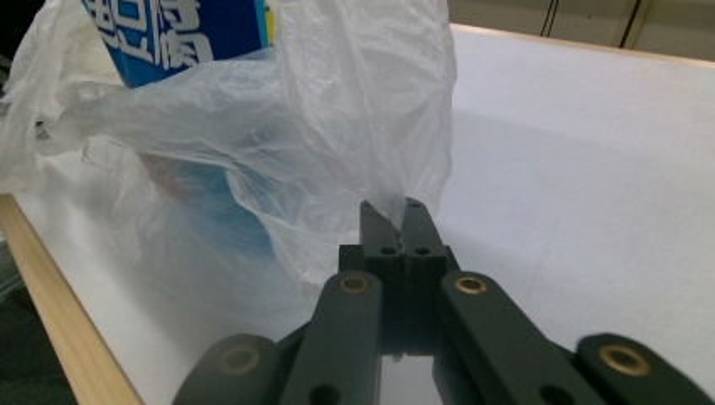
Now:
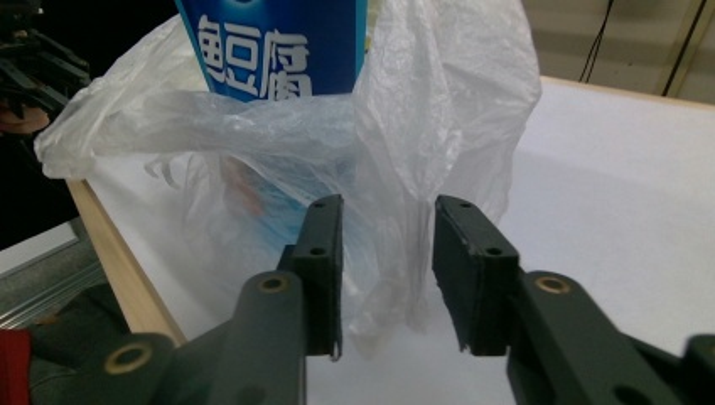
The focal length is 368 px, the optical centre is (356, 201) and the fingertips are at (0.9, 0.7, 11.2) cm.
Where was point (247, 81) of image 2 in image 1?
[140, 46]
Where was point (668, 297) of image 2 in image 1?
[620, 260]
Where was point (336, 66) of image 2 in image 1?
[235, 21]
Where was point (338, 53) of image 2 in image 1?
[232, 5]
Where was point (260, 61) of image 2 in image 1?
[149, 19]
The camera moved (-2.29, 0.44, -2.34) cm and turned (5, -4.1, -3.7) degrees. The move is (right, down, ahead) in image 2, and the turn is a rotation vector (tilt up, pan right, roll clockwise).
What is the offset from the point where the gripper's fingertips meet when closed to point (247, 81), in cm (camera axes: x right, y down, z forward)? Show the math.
Match in image 1: (140, 46)
Lens distortion: small
Without the rotation = (140, 46) rotated by (-5, 4.1, 3.7) degrees = (189, 76)
Parallax in x = 189 - 247 = -58 px
Pixels from centre = 189 - 356 = -167 px
Depth = (focal length * move right - pixels from centre * move ahead) / parallax = (368 * (-2.29) - (-167) * (-2.34)) / (-58) = (-842.72 - 390.78) / (-58) = -1233.5 / (-58) = 21.3 cm
Right of the camera = (x - centre x) * depth / focal length = (247 - 356) * 21.3 / 368 = -6.3 cm
Down from the camera = (y - centre y) * depth / focal length = (81 - 201) * 21.3 / 368 = -6.9 cm
Offset = (right, down, depth) - fingertips = (-6.3, -6.9, 21.3) - (0.9, 0.7, 11.2) = (-7.2, -7.6, 10.1) cm
Would the fingertips close on that exact spot? no
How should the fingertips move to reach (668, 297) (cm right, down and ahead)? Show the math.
Match in image 1: (620, 260)
Lens distortion: small
Without the rotation = (620, 260) rotated by (-5, 4.1, 3.7) degrees = (662, 317)
Parallax in y = 317 - 297 = 20 px
Pixels from centre = 317 - 201 = 116 px
Depth = (focal length * move down - pixels from centre * move ahead) / parallax = (368 * 0.44 - 116 * (-2.34)) / 20 = (161.92 - (-271.44)) / 20 = 433.36 / 20 = 21.7 cm
Right of the camera ~ 18.6 cm
Down from the camera ~ 5.7 cm
Offset = (right, down, depth) - fingertips = (18.6, 5.7, 21.7) - (0.9, 0.7, 11.2) = (17.7, 5.0, 10.5) cm
Would the fingertips close on that exact spot? no
